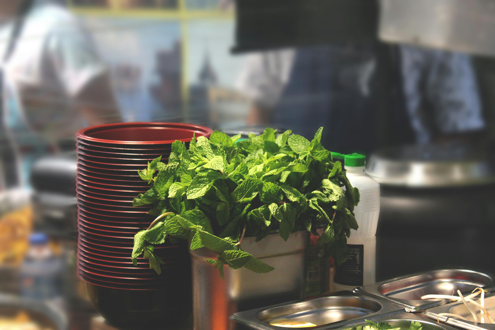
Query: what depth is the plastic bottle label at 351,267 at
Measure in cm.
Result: The plastic bottle label at 351,267 is at a depth of 102.6 cm.
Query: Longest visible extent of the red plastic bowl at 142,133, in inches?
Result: The maximum extent of the red plastic bowl at 142,133 is roughly 7.4 in.
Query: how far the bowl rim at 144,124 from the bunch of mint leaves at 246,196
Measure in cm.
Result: The estimated distance from the bunch of mint leaves at 246,196 to the bowl rim at 144,124 is 23.9 cm.
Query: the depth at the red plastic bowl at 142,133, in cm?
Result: From the lens, the red plastic bowl at 142,133 is about 104.8 cm away.
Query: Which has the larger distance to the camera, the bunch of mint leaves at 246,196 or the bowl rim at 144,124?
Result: In terms of distance to the camera, between the bunch of mint leaves at 246,196 and the bowl rim at 144,124 the larger belongs to the bowl rim.
